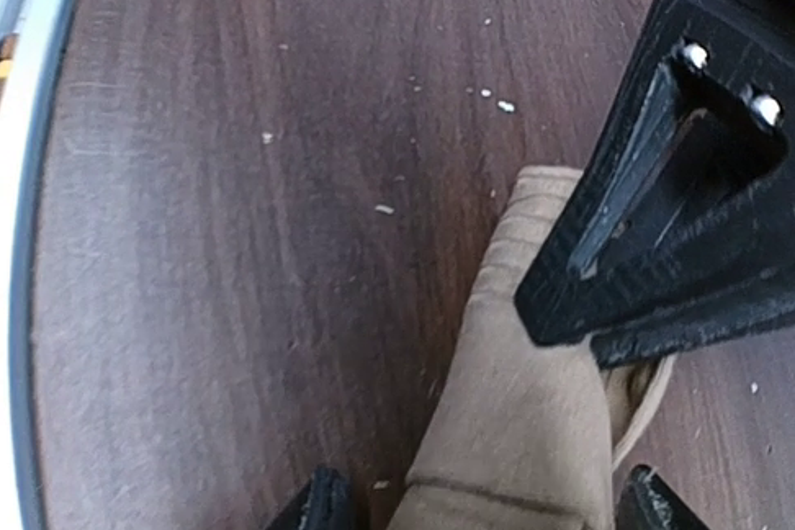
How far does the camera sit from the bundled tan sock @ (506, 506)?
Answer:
Around 0.092 metres.
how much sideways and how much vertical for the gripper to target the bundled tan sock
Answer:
I'd say 0.004 metres right and 0.002 metres down.
